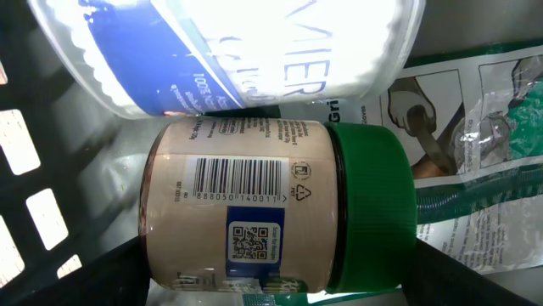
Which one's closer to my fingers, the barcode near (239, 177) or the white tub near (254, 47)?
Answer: the barcode
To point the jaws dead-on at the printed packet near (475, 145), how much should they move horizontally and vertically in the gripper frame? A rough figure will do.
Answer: 104 mm to the right / 14 mm up
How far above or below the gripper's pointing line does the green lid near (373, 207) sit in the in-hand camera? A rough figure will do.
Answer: 22 mm up
